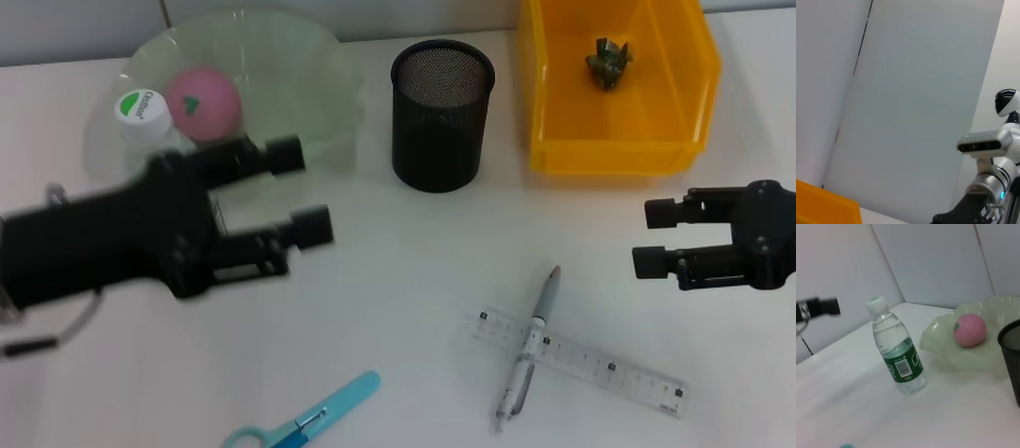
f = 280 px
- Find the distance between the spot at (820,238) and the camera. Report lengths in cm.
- 83.9 cm.
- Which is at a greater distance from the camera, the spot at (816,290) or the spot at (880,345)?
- The spot at (816,290).
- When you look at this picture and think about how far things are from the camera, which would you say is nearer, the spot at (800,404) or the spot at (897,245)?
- The spot at (800,404).
